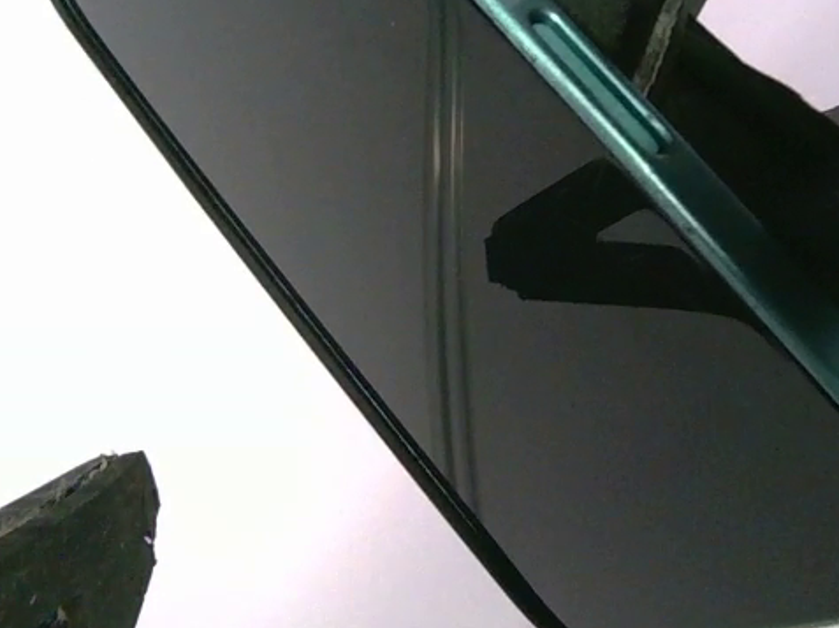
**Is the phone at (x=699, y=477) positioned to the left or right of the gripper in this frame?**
Right

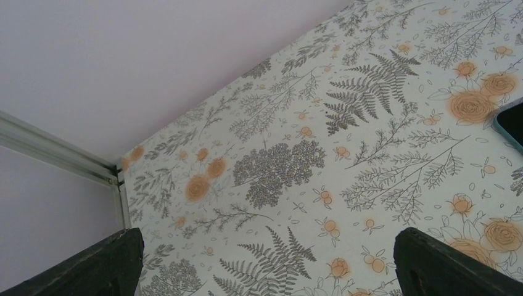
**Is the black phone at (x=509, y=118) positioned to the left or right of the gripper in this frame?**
Right

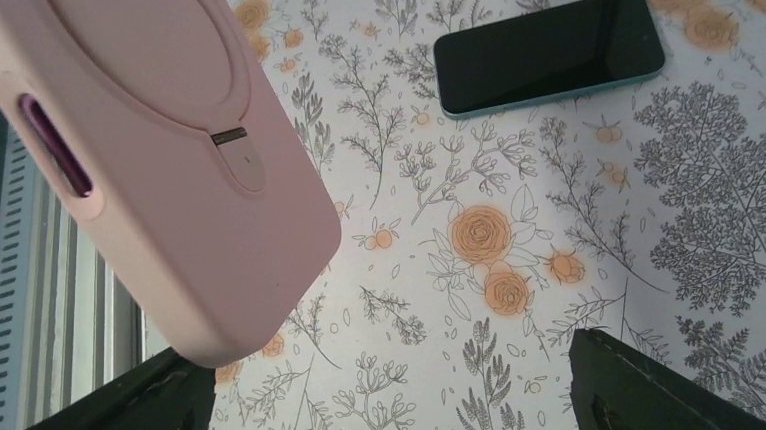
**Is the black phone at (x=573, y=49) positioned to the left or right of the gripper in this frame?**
Right

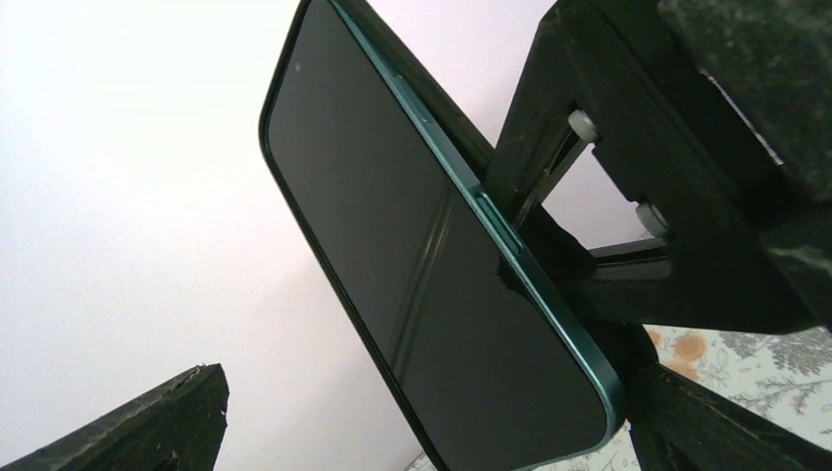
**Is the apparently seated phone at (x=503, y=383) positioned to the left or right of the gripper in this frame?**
Right

